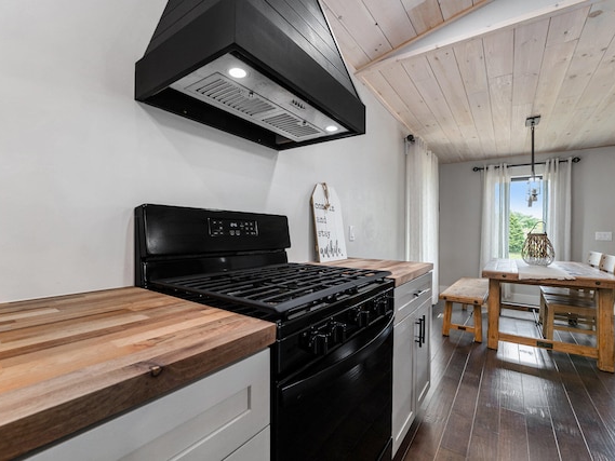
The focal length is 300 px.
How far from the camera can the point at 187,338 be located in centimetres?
54

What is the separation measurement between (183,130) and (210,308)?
0.78 meters

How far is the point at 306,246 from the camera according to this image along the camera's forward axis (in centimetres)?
191

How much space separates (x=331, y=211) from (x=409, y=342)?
97 cm

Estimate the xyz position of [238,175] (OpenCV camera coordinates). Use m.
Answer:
(-0.34, -0.26, 1.43)

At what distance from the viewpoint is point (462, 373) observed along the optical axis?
2.38 m

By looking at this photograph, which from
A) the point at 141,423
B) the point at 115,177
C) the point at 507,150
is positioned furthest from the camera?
the point at 507,150

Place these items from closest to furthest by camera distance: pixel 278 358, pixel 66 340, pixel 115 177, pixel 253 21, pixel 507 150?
pixel 66 340 → pixel 278 358 → pixel 253 21 → pixel 115 177 → pixel 507 150

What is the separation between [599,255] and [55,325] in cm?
465

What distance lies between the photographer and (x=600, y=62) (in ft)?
7.34

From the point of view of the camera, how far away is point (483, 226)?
201 inches

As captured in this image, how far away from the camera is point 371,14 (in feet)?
5.84

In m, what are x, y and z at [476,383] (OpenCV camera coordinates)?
(1.21, 1.11, 2.22)

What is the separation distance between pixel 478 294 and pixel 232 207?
280 centimetres

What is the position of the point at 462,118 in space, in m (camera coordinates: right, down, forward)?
(1.65, -1.21, 3.30)

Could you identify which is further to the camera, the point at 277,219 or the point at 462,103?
the point at 462,103

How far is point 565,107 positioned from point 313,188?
2.83 meters

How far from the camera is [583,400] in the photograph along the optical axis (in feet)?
6.64

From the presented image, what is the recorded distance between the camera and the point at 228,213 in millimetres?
1296

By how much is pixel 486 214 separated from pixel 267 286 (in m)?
5.16

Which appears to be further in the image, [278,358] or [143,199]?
[143,199]

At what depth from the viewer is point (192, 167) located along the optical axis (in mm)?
1228

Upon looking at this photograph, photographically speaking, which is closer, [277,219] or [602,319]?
[277,219]
